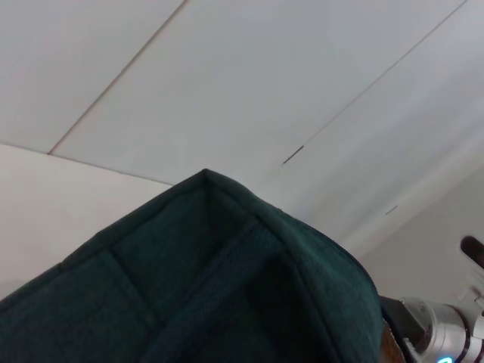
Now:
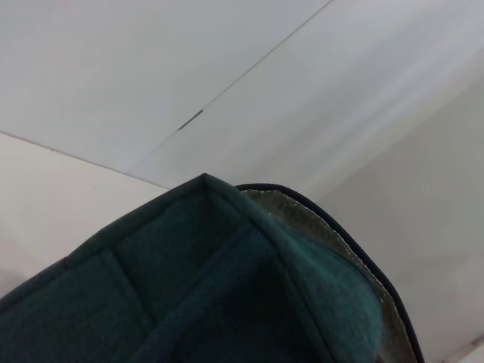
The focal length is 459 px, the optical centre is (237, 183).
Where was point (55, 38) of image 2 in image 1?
[194, 112]
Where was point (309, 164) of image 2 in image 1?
[408, 180]
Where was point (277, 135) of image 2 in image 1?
[373, 158]
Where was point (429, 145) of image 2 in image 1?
out of view
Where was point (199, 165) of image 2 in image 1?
[300, 190]
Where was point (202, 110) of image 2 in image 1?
[303, 145]
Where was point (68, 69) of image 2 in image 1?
[201, 131]
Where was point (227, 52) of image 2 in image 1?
[323, 99]
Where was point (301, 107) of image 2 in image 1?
[395, 131]
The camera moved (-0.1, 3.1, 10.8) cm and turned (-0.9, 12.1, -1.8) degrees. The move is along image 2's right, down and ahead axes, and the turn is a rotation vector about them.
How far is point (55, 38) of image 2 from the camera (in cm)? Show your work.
In image 1: (194, 112)
Lens distortion: small
Corrected for the turn = (194, 112) rotated by (0.9, -12.1, 1.8) degrees = (95, 98)
Parallax in y = 98 − 38 = 60 px
Pixels from centre = 98 − 183 = -85 px
Depth = (focal length × move down − pixels from centre × move ahead) / parallax = (459 × 3.1 − (-85) × 10.8) / 60 = (1422.9 − (-918)) / 60 = 2340.9 / 60 = 39.0 cm
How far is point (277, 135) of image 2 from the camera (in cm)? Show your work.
In image 1: (373, 158)
Lens distortion: small
Corrected for the turn = (373, 158) rotated by (0.9, -12.1, 1.8) degrees = (273, 154)
Parallax in y = 154 − 135 = 19 px
Pixels from centre = 154 − 183 = -29 px
Depth = (focal length × move down − pixels from centre × move ahead) / parallax = (459 × 3.1 − (-29) × 10.8) / 19 = (1422.9 − (-313.2)) / 19 = 1736.1 / 19 = 91.4 cm
